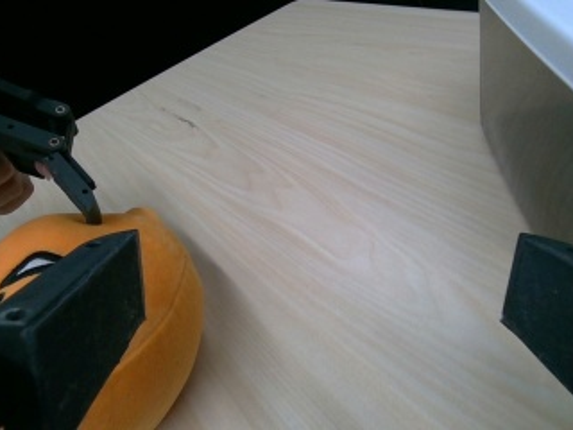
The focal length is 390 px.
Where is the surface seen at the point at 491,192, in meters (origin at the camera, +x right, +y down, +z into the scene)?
(0.138, -0.015, 0.262)

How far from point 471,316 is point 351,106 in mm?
242

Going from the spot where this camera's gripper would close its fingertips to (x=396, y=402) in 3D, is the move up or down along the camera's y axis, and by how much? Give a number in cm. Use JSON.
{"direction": "down", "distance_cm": 8.3}

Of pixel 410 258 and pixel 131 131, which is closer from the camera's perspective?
pixel 410 258

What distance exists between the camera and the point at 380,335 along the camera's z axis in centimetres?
21.1

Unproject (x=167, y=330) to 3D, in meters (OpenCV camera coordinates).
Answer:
(-0.051, 0.049, 0.166)

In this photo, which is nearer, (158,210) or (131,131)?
(158,210)

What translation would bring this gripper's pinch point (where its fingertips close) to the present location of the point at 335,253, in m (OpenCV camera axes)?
(0.024, 0.019, 0.147)

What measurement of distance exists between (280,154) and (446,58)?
8.32 inches

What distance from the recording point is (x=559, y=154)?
177 millimetres

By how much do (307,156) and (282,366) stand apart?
0.619 feet

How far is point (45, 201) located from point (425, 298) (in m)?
0.38

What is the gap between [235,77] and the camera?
19.87 inches

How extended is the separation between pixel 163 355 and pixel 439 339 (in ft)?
0.45

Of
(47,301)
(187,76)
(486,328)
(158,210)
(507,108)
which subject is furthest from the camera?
(187,76)

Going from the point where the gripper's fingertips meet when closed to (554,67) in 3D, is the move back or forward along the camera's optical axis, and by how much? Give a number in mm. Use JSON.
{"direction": "forward", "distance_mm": 20}

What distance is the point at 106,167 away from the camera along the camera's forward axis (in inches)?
16.60

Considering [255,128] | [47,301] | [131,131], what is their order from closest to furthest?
[47,301], [255,128], [131,131]

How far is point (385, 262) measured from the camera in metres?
0.24

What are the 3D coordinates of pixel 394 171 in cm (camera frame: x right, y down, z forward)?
(8.4, -3.4, 30.3)

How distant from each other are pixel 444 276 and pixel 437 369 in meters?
0.06

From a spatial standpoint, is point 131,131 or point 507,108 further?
point 131,131

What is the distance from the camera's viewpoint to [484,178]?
0.27 meters

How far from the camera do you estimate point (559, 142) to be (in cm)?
17.4

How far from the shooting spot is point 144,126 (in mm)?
472

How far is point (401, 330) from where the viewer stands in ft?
0.69

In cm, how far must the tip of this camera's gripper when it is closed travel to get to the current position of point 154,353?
9.4
